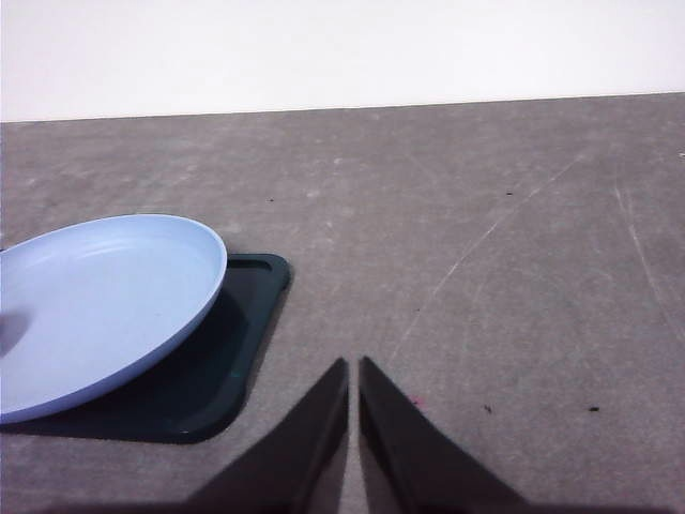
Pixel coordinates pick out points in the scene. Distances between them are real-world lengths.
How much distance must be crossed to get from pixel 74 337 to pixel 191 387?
9.5 centimetres

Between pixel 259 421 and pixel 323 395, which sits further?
pixel 259 421

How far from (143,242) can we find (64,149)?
34.5cm

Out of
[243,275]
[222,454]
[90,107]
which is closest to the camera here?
[222,454]

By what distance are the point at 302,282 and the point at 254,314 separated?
0.049m

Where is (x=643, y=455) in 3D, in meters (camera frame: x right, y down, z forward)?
(0.135, 0.092, 0.224)

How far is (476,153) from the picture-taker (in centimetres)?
53.1

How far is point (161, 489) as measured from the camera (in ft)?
0.740

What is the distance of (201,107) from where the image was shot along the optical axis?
708 millimetres

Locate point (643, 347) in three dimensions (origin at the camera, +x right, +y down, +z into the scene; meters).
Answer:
(0.168, 0.053, 0.280)

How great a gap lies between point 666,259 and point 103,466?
37.7cm

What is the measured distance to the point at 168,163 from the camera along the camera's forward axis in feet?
1.849

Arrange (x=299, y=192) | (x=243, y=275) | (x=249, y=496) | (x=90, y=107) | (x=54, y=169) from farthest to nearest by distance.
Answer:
(x=90, y=107) → (x=54, y=169) → (x=299, y=192) → (x=243, y=275) → (x=249, y=496)

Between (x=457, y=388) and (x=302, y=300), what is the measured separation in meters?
0.124

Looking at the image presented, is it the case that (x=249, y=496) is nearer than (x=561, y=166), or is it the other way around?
(x=249, y=496)

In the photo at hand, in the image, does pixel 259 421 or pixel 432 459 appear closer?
pixel 432 459

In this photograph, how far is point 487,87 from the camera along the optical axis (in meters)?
0.665

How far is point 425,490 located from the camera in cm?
6.8

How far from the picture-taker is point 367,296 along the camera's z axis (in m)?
0.336

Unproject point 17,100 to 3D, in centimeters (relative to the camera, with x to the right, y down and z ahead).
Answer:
(-49.5, -23.1, 71.9)

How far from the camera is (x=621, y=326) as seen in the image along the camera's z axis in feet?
0.970

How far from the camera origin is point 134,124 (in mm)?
695

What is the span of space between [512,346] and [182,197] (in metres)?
0.349
